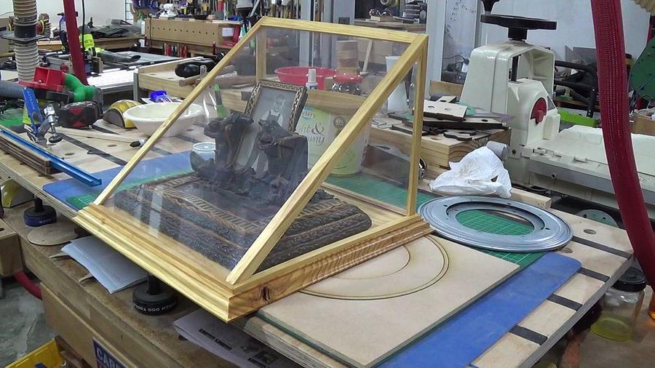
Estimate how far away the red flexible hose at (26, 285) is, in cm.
171.0
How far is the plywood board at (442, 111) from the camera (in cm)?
158.0
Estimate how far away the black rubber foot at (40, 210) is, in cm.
144.8
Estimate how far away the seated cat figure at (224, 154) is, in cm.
108.7
